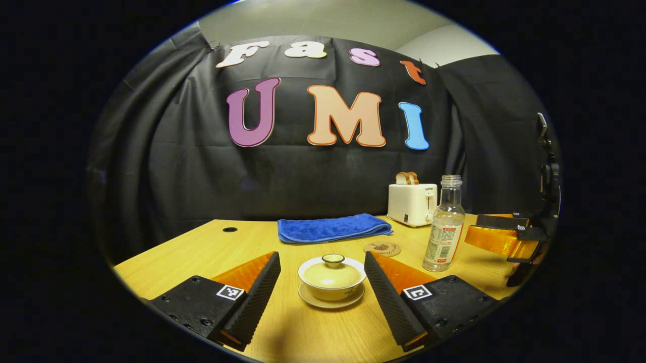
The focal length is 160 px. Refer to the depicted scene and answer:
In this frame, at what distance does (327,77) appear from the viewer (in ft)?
1.990

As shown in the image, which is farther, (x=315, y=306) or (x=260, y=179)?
(x=260, y=179)

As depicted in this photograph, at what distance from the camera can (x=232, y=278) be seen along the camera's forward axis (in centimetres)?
8.2

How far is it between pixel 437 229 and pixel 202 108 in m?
0.898

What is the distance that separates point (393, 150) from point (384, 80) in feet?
1.515

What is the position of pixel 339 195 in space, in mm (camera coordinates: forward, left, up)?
(642, -71, -50)

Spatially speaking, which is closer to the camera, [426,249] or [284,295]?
[284,295]

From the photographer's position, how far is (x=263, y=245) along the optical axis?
368 mm

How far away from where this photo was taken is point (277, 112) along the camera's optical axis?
0.583 metres

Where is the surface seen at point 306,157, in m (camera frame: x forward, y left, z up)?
(0.617, 0.059, 0.120)

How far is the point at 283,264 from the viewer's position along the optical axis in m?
0.269

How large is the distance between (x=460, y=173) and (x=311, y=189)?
86.6 cm

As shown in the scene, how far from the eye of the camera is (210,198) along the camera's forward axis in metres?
0.559

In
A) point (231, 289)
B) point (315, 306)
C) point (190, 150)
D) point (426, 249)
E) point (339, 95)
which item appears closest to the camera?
point (231, 289)

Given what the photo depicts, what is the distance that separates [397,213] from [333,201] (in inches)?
10.18

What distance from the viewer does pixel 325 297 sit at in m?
0.145

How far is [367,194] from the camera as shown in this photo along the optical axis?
0.652 metres

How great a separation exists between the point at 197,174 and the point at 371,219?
695 millimetres

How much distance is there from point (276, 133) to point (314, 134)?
0.150m

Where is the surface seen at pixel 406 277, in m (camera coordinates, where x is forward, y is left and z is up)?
(0.085, -0.060, -0.075)

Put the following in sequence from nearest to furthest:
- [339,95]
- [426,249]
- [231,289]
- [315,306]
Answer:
[231,289], [315,306], [426,249], [339,95]

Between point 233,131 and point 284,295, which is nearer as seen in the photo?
point 284,295

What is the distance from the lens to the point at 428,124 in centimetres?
66.8
